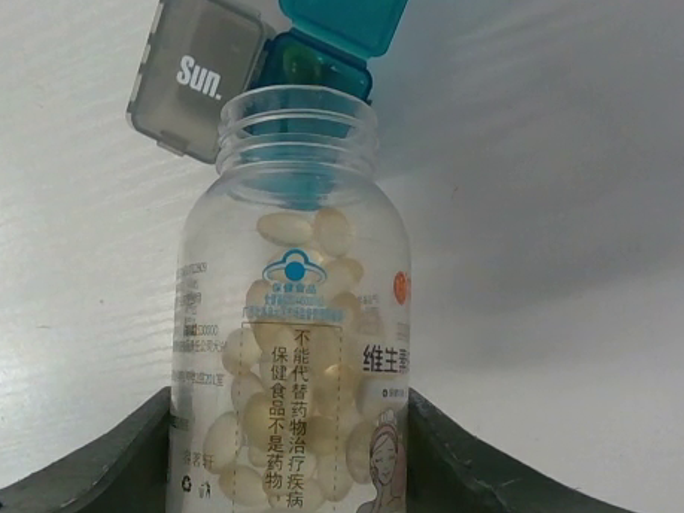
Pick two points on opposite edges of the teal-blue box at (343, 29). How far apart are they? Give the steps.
Actual size ≈ 2.6 cm
Opposite edges: (287, 15), (389, 41)
Size in the image = √((389 − 287)² + (41 − 15)²) = 105 px
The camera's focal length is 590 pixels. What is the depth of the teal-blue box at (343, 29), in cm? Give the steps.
Distance from the camera = focal length × actual size / size in the image = 590 × 2.6 / 105 = 14.6 cm
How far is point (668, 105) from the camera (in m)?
0.153
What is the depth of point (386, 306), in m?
0.114
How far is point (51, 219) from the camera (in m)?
0.195
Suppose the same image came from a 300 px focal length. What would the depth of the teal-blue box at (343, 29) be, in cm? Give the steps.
Distance from the camera = focal length × actual size / size in the image = 300 × 2.6 / 105 = 7.4 cm
